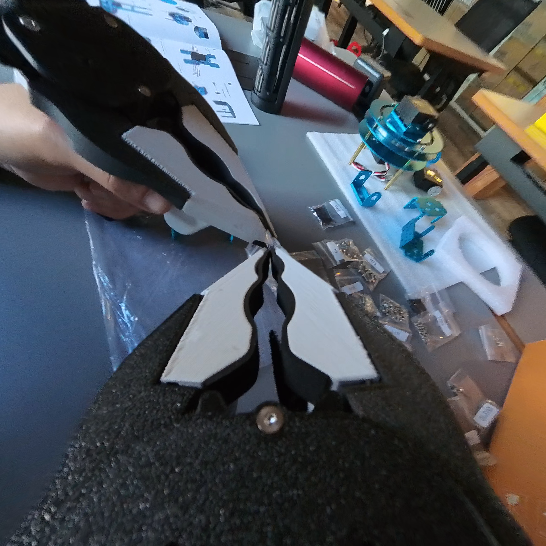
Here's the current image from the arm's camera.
the depth at the blue round assembly seen at x=399, y=136, in cm? Answer in JSON. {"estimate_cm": 30.9}
How far off is the booklet seen at x=206, y=53 from whoever took this picture, in cm? Answer in JSON. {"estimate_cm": 40.0}
I'd like the distance from the camera to the black bottle seen at x=277, y=53. Answer in cm. Answer in JSON. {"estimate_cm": 32.2}
